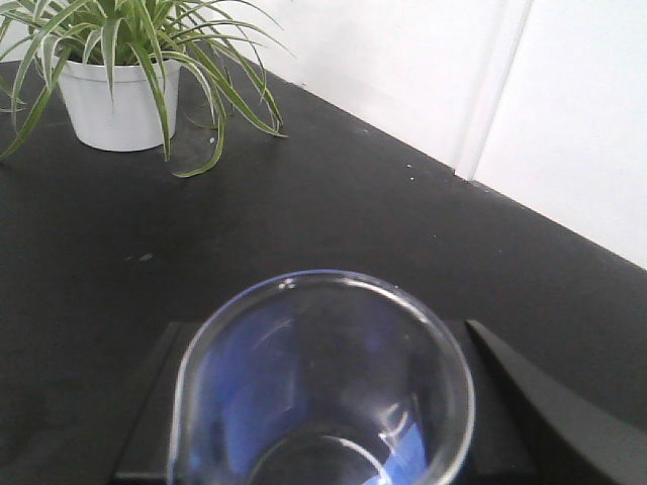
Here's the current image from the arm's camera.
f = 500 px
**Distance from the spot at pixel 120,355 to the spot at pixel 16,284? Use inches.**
The Euclidean distance from the spot at pixel 16,284 to the spot at pixel 120,355 measures 5.9 inches.

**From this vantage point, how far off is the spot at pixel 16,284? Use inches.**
The depth of the spot at pixel 16,284 is 20.0 inches.

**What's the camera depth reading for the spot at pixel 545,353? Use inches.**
The spot at pixel 545,353 is at a depth of 20.5 inches.

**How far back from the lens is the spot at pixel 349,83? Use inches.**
Seen from the camera, the spot at pixel 349,83 lies at a depth of 36.1 inches.

